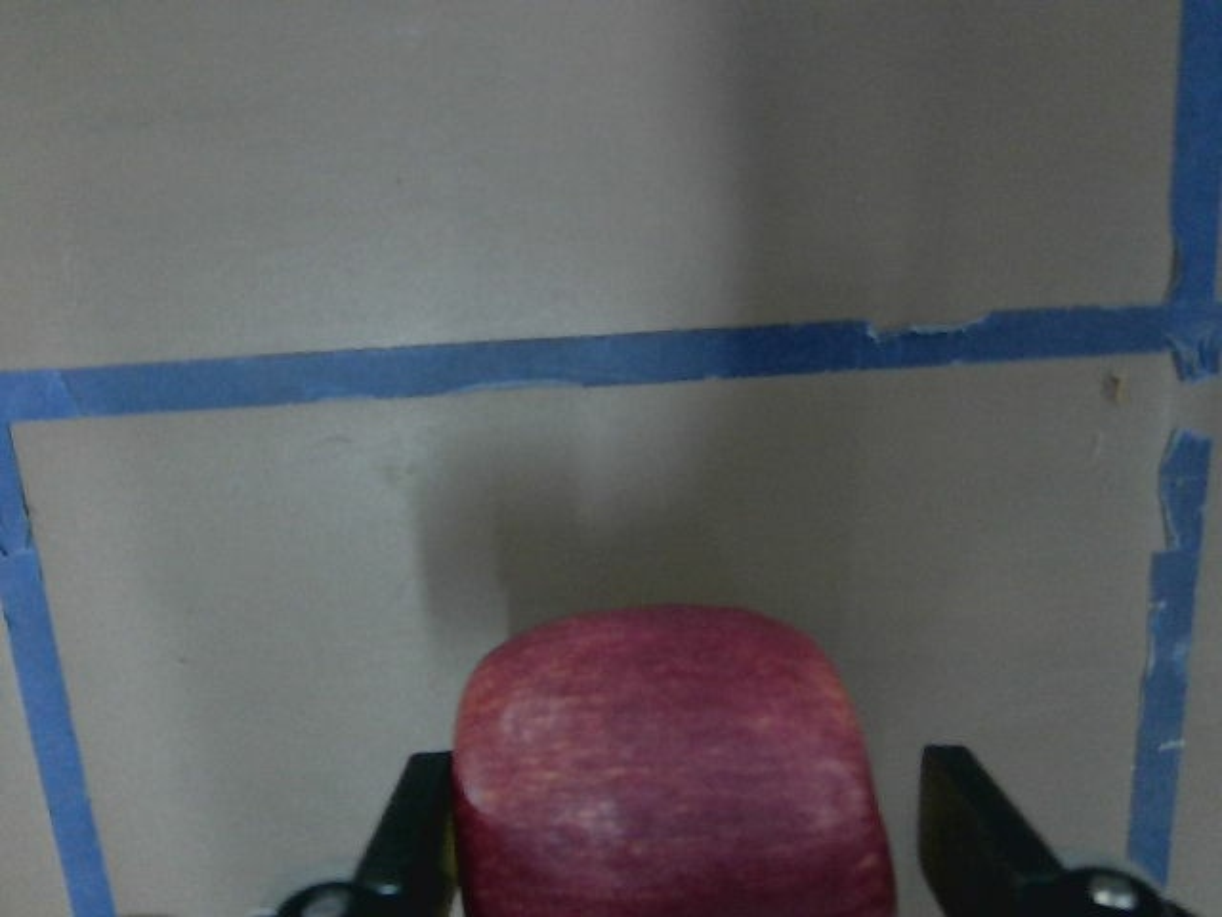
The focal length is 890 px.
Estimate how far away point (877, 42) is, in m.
0.162
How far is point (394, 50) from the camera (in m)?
0.162
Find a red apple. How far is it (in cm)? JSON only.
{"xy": [659, 763], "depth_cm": 12.6}
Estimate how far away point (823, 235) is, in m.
0.170
